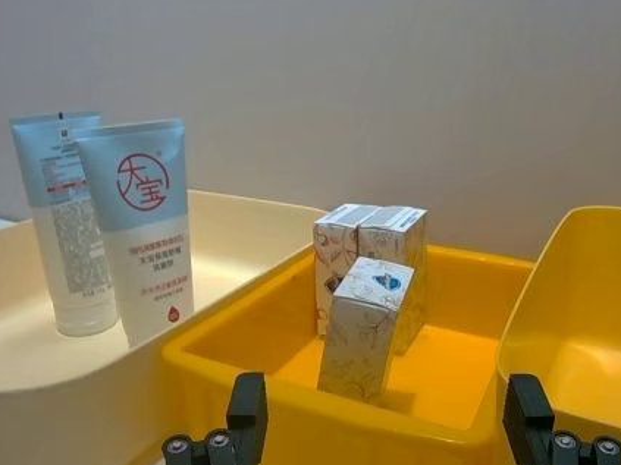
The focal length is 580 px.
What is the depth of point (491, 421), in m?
0.260
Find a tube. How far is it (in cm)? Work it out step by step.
Position in the image: (53, 179)
Edges: (55, 115), (73, 334)
Apparent span = sqrt((73 - 55)^2 + (334 - 115)^2) = 220 px
True span ≈ 17.3 cm
Distance from the camera = focal length * true span / apparent span = 580 * 17.3 / 220 = 45.6 cm
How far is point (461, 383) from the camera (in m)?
0.415
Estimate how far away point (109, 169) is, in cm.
36.3
